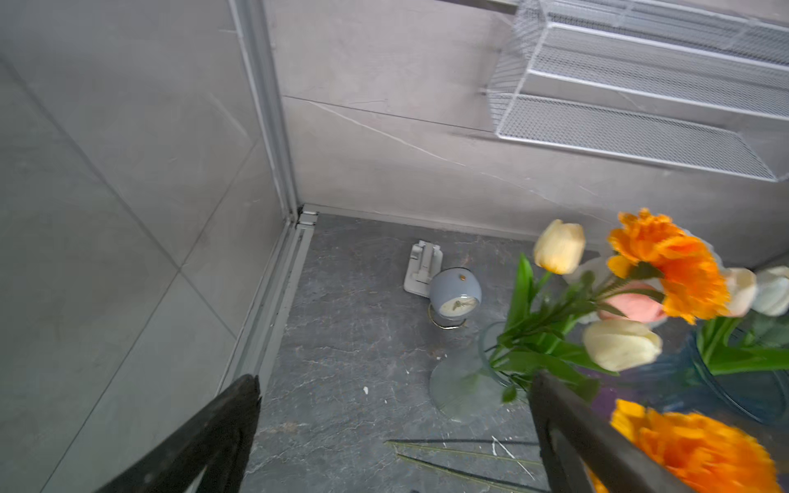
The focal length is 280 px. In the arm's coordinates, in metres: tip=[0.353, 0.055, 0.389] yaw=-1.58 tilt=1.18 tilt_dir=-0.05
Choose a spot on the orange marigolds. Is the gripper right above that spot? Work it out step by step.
Orange marigolds: at (670, 263)
Where the gripper would land: (363, 465)
Error right in the image ≈ 0.187 m
Error up in the image ≈ 0.083 m
Image right, in the arm's axes = (cos(yaw), sin(yaw)) = (cos(-1.58), sin(-1.58)) = (-0.009, -1.000)
Image up, in the arm's axes = (-sin(yaw), cos(yaw)) = (1.000, -0.009)
Move = error right · image right + error up · image up = 0.187 · (-0.009, -1.000) + 0.083 · (1.000, -0.009) = (0.081, -0.188) m
Target = tip + move = (0.353, 0.055) + (0.081, -0.188) = (0.434, -0.133) m
Distance to move = √(0.081² + (-0.188)²) = 0.205 m
Lined up (within 0.02 m)? 0.205 ≥ 0.02, so no
